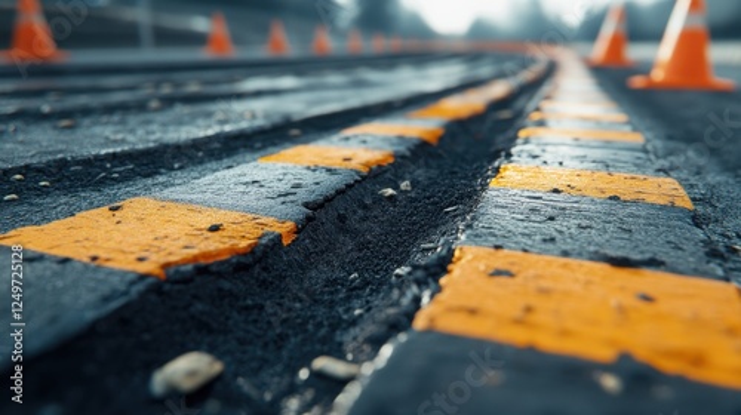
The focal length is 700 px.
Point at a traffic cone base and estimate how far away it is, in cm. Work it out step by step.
Pixel: (680, 83)
Edges: (629, 82), (734, 85)
Apparent size = sqrt((734 - 629)**2 + (85 - 82)**2) = 105 px
Physical size ~ 32.8 cm
Depth = focal length * physical size / apparent size = 700 * 32.8 / 105 = 218.7 cm
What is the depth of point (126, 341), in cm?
51.7
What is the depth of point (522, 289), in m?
0.553
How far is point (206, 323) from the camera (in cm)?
55.9
